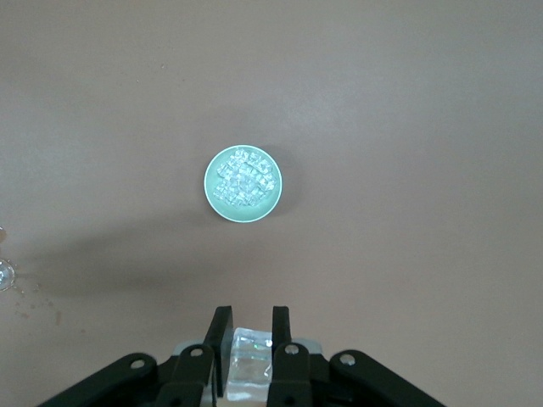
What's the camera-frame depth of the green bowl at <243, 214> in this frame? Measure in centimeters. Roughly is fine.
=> 60 cm.
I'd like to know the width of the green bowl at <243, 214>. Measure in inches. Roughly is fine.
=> 5 in.
